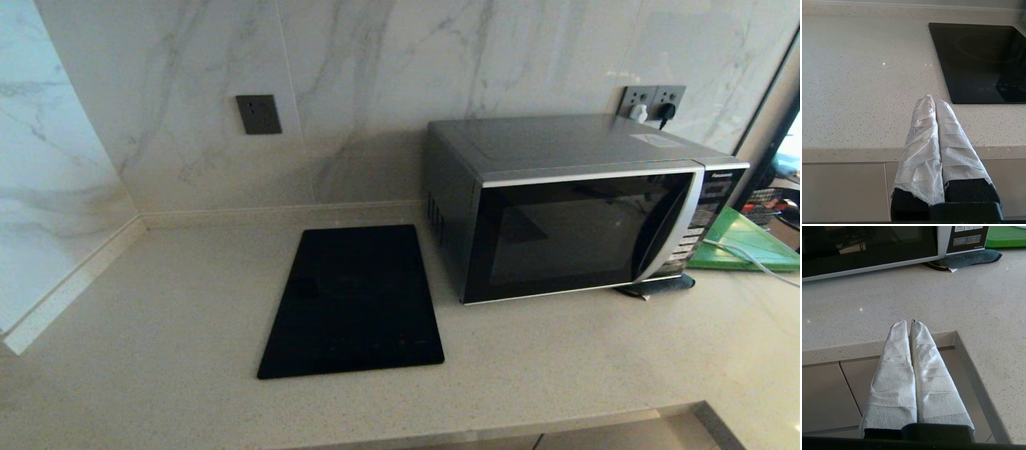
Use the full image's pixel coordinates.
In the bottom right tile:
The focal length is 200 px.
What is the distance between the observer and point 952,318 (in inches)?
15.19

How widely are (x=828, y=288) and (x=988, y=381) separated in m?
0.40

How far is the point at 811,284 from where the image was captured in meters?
0.48

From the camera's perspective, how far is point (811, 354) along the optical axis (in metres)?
0.33

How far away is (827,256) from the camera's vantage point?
1.379 ft

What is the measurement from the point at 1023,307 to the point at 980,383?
200 mm

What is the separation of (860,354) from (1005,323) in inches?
10.42

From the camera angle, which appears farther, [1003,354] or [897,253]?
[897,253]

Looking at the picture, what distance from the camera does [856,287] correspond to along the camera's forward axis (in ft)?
1.53

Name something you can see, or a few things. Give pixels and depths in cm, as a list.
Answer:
- dark folded cloth (968, 257): 51.9 cm

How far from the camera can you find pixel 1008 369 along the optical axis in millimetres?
308

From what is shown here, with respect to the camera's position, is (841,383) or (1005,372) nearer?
(1005,372)

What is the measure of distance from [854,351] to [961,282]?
11.47 inches

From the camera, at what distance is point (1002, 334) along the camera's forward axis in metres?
0.36

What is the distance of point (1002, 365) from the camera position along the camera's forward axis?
1.027 feet

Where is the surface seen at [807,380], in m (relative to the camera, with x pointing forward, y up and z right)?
(0.369, -0.084, -0.208)

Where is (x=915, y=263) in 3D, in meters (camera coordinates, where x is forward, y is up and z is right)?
(0.544, 0.199, 0.003)

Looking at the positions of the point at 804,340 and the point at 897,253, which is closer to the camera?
the point at 804,340
